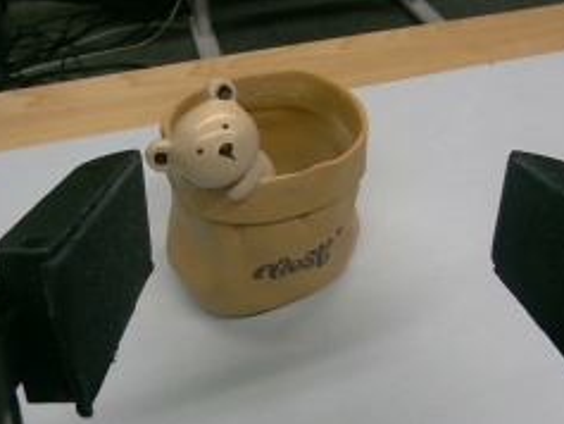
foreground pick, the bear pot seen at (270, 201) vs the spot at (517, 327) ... The bear pot seen at (270, 201).
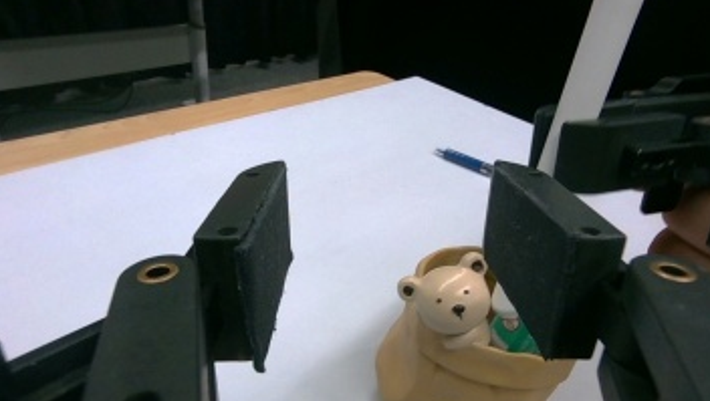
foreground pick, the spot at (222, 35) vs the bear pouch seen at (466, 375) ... The bear pouch seen at (466, 375).
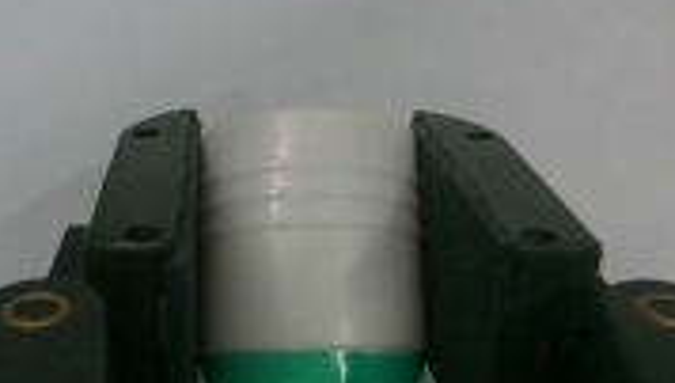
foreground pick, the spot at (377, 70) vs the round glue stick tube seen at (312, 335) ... The round glue stick tube seen at (312, 335).
